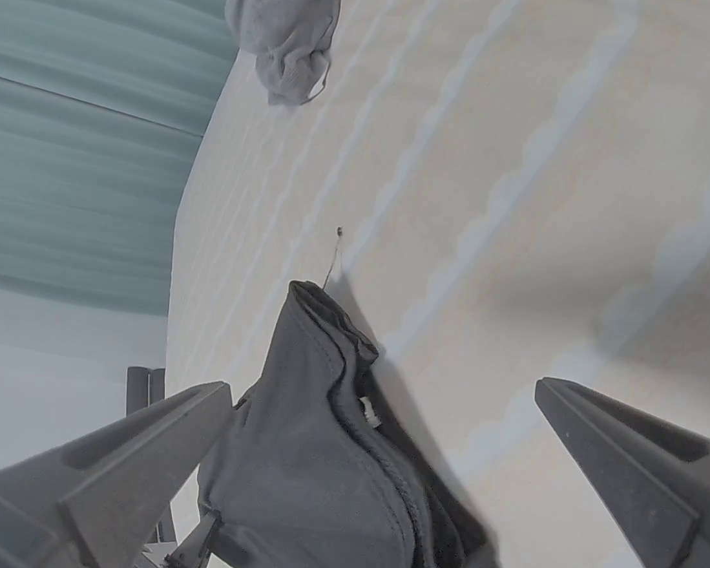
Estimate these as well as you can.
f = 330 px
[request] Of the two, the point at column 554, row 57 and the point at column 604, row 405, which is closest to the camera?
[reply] It's the point at column 604, row 405.
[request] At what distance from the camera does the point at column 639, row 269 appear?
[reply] Roughly 9.6 centimetres.
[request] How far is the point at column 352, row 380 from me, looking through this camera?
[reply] Around 20.3 centimetres.
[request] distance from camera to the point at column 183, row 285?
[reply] The camera is 91.7 centimetres from the point at column 183, row 285.
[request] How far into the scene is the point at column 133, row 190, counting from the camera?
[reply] 162.5 centimetres or so.
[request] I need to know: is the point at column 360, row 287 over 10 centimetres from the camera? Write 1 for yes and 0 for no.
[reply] 1
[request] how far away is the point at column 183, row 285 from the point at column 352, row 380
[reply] I get 86.8 centimetres.
